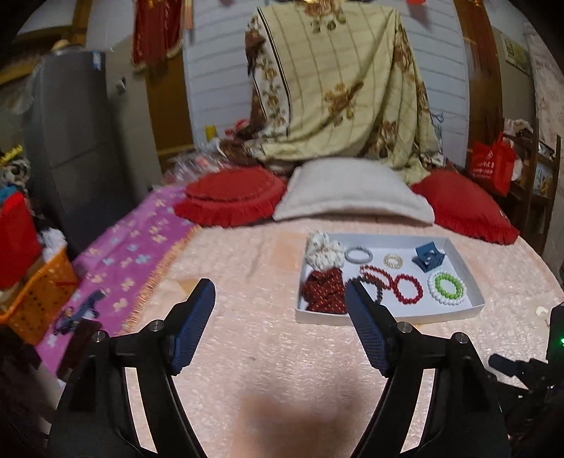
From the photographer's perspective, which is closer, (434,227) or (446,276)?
(446,276)

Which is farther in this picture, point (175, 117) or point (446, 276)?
point (175, 117)

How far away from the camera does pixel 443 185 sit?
0.538 meters

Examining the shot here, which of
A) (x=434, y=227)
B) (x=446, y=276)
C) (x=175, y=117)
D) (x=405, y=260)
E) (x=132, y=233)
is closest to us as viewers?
(x=446, y=276)

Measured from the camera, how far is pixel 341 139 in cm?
88.3

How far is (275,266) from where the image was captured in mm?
422

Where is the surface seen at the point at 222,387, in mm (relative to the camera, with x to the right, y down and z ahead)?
(-73, 201, 221)

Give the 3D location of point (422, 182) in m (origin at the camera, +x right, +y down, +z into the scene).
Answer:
(0.512, -0.174, 0.639)

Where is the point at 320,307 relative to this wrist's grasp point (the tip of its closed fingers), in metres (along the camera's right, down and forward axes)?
(0.062, 0.078, 0.171)

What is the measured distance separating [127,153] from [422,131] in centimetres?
200.4

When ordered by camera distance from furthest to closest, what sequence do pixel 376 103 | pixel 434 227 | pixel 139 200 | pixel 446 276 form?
pixel 139 200 > pixel 376 103 > pixel 434 227 > pixel 446 276

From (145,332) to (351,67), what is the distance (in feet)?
3.754

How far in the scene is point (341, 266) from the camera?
1.328ft

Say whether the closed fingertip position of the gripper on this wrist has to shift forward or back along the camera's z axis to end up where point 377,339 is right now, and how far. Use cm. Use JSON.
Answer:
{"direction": "back", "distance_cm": 6.0}

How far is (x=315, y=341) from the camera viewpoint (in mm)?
277

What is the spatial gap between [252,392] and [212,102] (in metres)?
1.374

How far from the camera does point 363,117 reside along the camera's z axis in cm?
81.9

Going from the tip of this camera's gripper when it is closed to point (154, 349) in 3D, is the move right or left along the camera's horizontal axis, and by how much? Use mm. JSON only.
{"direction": "left", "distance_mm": 43}

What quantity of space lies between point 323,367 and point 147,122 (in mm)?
1670

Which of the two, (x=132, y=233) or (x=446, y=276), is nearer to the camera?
(x=446, y=276)

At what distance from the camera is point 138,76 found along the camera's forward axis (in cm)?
100.6

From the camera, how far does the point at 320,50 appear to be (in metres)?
0.771

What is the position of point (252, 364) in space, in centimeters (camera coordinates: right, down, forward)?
(-3.6, 18.0, 25.2)

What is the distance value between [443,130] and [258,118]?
109.8cm

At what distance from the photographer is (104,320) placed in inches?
12.03

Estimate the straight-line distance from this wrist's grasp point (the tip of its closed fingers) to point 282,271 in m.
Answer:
0.280

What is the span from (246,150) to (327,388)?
3.200 ft
